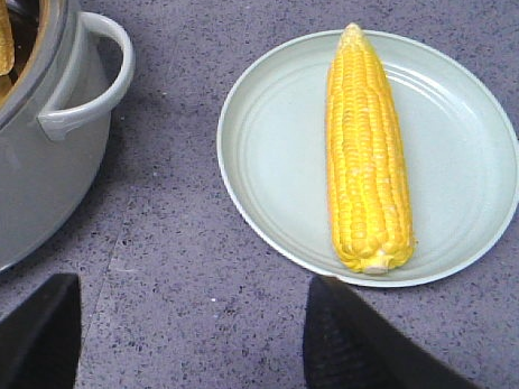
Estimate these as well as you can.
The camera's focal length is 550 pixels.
the corn at pixel x=368, y=188 forward separation from the gripper tips along the approach axis ... 20 cm
the green plate distance to camera ... 38 cm
sideways alignment to the green plate ... 18 cm right
the corn at pixel x=368, y=188 lateral side relative to the gripper ... right
